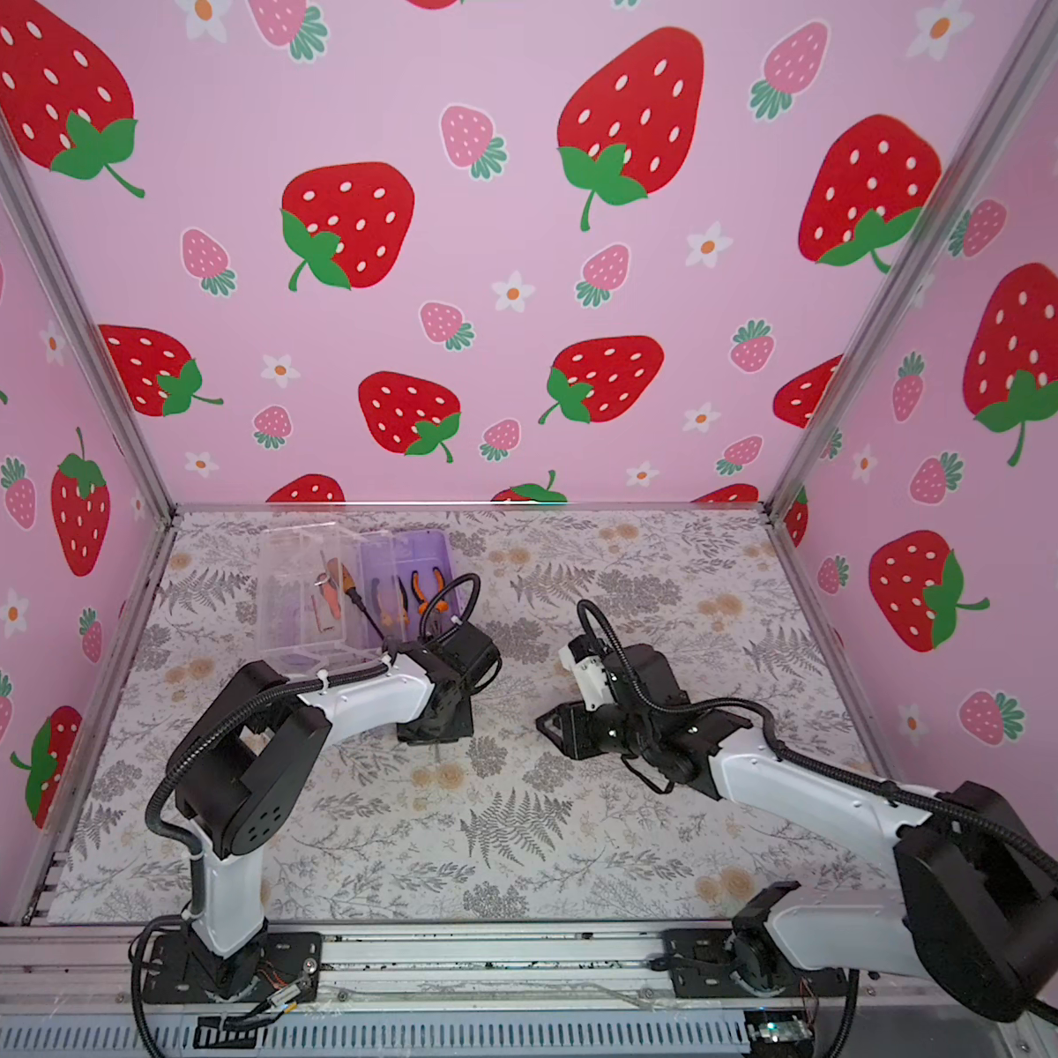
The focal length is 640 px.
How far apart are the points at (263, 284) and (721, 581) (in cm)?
89.7
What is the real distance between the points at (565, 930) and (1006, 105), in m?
1.105
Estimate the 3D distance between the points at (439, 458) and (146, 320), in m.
0.525
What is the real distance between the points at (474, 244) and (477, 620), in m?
0.570
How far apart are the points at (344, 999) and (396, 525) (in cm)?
74.7
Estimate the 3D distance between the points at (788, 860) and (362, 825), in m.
0.558
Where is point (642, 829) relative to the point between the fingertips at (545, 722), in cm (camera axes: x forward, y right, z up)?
-1.7, 12.7, -13.9
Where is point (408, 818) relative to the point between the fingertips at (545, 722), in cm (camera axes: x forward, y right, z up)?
-0.5, -18.6, -12.9
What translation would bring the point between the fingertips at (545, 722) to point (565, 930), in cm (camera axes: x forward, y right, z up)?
-8.9, 1.0, -23.4
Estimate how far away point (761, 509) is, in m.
1.271
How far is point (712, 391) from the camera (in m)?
1.090
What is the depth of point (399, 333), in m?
1.008
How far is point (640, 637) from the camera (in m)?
1.053
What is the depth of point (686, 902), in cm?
80.6
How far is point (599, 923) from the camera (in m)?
0.792
